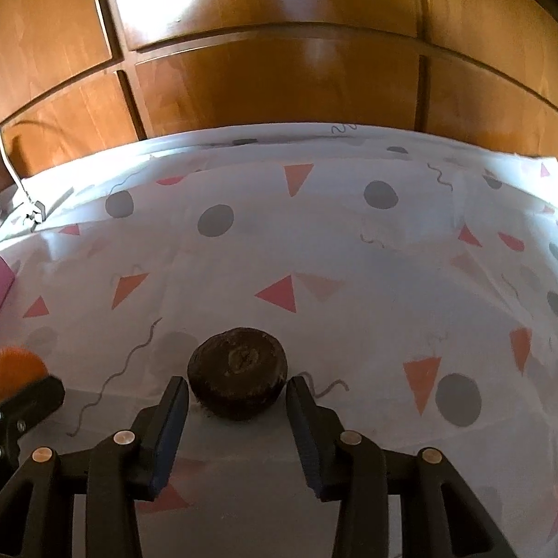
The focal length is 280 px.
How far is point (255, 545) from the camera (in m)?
0.085
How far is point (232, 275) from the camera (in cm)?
18.3
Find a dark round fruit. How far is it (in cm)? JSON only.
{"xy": [236, 373], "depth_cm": 11.7}
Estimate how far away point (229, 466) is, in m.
0.110
